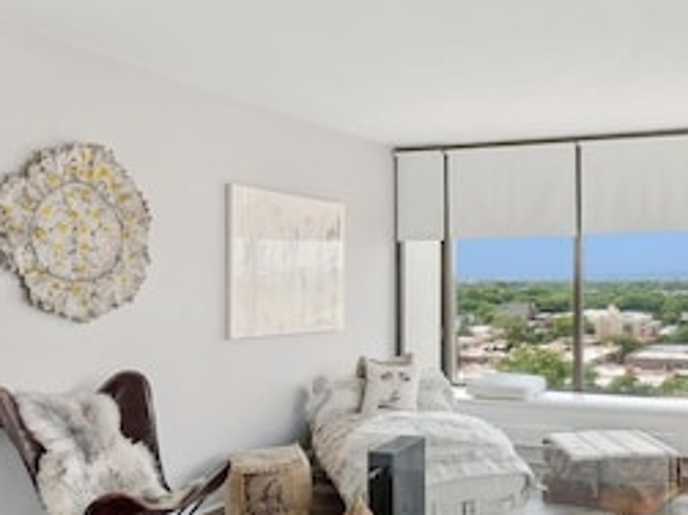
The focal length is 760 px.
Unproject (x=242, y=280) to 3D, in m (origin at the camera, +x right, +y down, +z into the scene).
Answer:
(-0.61, 0.15, 5.28)

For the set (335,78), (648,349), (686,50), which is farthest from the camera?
(648,349)

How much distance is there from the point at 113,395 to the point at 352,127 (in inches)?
113

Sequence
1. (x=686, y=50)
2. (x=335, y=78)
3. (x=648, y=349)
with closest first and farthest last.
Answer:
1. (x=686, y=50)
2. (x=335, y=78)
3. (x=648, y=349)

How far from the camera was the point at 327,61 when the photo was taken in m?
4.28

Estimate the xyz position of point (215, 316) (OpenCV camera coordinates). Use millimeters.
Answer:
(-762, 376, 5104)

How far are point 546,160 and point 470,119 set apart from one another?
1.04m

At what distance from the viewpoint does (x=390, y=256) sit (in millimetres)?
6997

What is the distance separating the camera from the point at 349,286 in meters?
6.40

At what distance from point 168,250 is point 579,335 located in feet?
11.2

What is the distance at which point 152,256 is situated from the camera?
184 inches

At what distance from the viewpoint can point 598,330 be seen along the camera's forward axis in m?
6.19

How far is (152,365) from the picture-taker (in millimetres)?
4655

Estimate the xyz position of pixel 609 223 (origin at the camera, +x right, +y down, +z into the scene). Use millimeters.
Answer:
(2186, -282, 5938)

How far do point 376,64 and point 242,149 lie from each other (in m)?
1.39

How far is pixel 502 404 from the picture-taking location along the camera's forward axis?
608 centimetres

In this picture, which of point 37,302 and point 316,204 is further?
point 316,204

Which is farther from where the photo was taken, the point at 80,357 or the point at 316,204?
the point at 316,204

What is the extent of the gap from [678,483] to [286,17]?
3.66 meters

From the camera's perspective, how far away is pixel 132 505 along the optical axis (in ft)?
11.5

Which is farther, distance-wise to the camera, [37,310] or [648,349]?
[648,349]

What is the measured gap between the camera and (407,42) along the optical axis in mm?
3848

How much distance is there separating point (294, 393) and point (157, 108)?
7.37 feet
